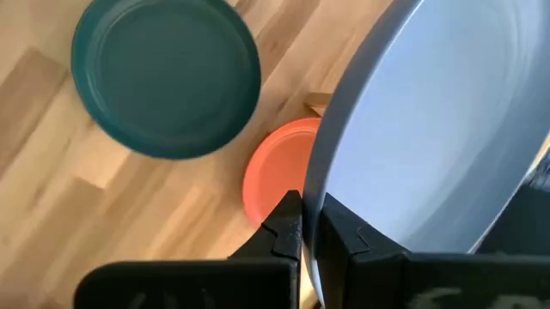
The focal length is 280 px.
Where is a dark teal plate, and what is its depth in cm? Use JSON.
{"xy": [167, 75], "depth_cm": 32.5}
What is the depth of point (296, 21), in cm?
38.6
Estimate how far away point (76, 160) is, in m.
0.316
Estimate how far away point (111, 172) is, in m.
0.333
